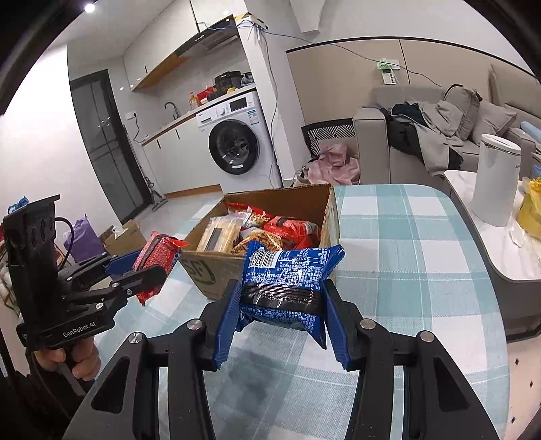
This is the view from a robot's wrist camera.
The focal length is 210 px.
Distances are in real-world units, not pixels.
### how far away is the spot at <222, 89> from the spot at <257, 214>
approx. 2.29 m

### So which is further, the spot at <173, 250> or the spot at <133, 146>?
the spot at <133, 146>

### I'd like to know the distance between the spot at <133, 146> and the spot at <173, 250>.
approx. 3.35 m

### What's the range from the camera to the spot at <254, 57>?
approx. 1.29 m

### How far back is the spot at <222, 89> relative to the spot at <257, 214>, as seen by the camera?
approx. 1.52 m

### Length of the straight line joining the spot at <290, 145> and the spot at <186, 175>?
approx. 1.58 m

